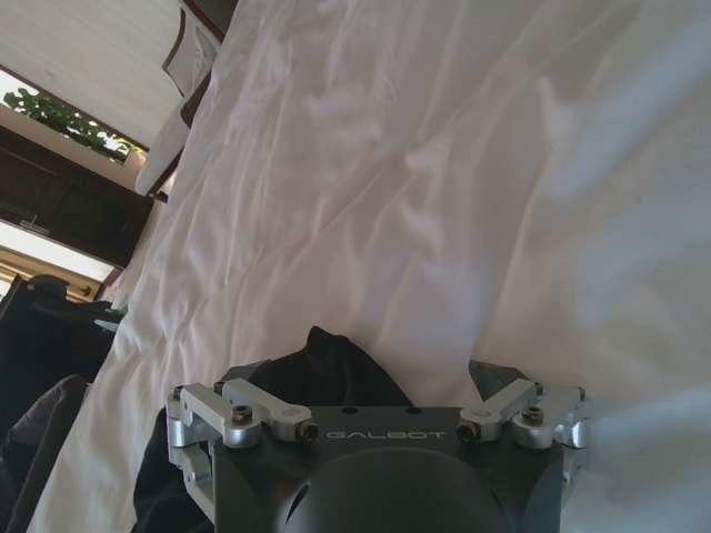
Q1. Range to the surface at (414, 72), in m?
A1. 0.333 m

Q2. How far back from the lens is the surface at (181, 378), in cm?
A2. 43.2 cm

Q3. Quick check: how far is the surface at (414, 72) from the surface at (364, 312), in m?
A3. 0.198 m

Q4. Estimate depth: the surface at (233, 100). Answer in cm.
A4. 80.5 cm

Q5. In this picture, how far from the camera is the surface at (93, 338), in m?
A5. 3.076 m

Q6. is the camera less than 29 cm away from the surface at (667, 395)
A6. Yes

